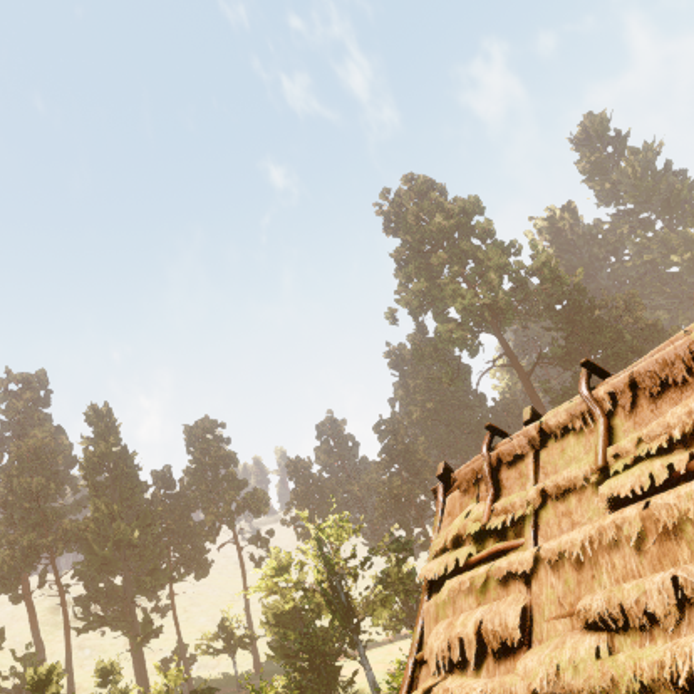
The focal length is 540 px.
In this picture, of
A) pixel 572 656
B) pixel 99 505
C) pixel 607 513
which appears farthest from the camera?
pixel 99 505

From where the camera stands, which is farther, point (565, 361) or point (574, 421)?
point (565, 361)

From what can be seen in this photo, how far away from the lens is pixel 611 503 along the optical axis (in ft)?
21.3

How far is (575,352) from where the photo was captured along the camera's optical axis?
58771 mm

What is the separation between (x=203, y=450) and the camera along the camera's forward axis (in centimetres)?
6432

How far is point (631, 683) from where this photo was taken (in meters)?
4.71

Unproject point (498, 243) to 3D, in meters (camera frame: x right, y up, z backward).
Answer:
(16.32, 11.13, -62.40)

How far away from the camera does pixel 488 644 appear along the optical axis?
6.32 m

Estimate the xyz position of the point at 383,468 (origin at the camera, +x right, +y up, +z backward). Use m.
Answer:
(3.90, -14.56, -63.42)

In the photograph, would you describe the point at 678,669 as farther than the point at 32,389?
No

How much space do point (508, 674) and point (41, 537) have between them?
5924cm

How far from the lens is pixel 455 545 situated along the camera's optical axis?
8470 millimetres

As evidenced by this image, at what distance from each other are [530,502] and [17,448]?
199 feet

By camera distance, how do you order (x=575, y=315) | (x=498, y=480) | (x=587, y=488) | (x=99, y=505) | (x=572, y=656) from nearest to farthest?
(x=572, y=656)
(x=587, y=488)
(x=498, y=480)
(x=99, y=505)
(x=575, y=315)

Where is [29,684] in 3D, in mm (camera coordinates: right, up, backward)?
(-17091, -18204, -26142)

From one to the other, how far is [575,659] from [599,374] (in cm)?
424

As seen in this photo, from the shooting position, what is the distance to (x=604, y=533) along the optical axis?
600 centimetres

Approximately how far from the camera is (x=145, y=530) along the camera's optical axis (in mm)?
53854

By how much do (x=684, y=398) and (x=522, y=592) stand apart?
9.70 ft

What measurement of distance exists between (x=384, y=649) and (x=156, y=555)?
25771 mm

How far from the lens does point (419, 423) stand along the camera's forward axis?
7239cm

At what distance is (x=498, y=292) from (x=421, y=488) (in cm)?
2319
